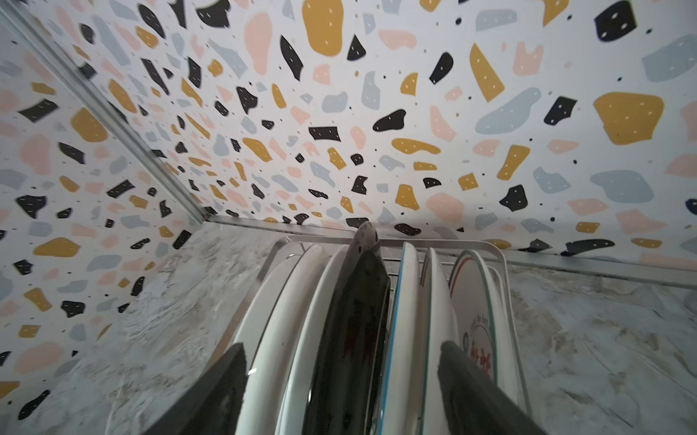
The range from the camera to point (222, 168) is 22.2 inches.
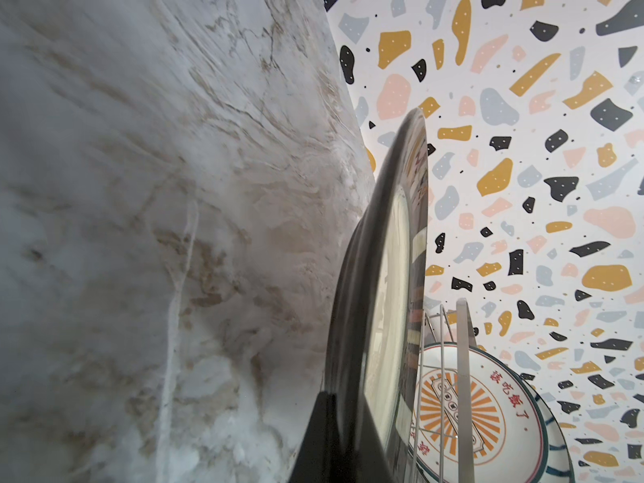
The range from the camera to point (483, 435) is 12.4 inches.
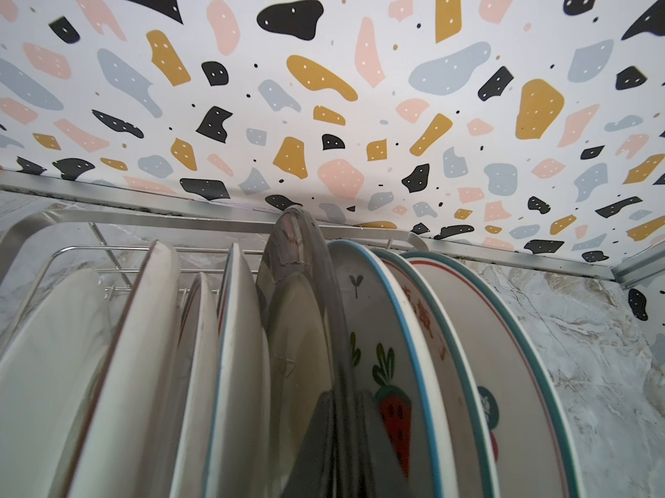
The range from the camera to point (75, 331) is 5.5 inches.
